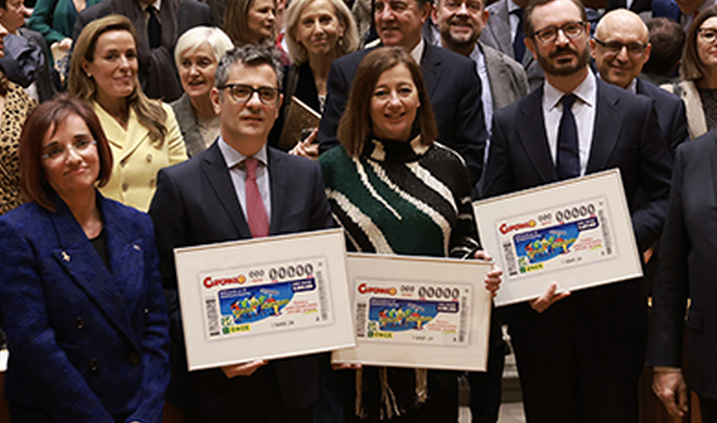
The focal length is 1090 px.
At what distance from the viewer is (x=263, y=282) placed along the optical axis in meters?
2.82

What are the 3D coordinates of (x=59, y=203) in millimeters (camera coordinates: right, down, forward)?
(-752, -21, 2762)

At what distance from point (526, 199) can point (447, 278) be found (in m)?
0.33

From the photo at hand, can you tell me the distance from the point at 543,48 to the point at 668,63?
127 centimetres

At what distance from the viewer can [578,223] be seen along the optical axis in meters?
3.10

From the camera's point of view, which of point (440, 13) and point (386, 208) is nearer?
point (386, 208)

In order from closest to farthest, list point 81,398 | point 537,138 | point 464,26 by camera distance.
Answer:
point 81,398
point 537,138
point 464,26

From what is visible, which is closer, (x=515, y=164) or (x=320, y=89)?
(x=515, y=164)

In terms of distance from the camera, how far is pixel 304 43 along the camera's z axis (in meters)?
4.22

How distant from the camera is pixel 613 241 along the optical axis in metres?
3.07

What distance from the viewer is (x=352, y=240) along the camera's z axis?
3158 millimetres

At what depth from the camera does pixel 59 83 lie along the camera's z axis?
5.72 metres

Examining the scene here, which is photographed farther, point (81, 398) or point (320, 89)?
point (320, 89)

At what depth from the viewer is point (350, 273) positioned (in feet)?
9.76

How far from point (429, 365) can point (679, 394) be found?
0.74 metres

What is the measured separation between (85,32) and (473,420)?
211cm

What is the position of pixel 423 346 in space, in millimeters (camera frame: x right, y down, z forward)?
(181, 374, 3025)

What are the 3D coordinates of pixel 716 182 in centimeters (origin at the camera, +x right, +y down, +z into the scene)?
(100, -8, 303)

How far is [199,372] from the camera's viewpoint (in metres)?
2.94

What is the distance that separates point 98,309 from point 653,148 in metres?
1.73

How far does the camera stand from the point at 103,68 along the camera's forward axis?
355 centimetres

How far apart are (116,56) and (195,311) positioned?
3.73 ft

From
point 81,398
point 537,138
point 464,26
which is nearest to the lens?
point 81,398
